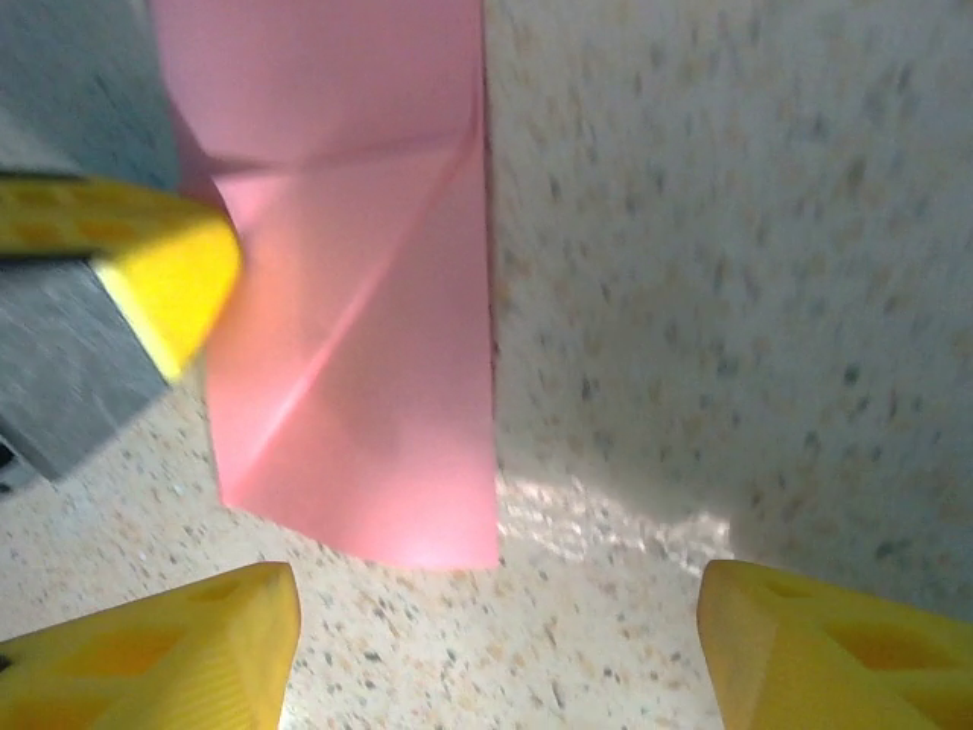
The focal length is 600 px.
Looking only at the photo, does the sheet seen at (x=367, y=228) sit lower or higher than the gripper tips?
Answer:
Higher
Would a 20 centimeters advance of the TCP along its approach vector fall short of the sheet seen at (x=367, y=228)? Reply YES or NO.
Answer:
NO
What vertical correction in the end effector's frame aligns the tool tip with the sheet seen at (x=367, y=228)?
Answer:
Up by 4.1 centimeters
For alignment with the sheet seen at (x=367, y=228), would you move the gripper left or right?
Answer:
Left
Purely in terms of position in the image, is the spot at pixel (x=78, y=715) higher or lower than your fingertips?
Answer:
Lower
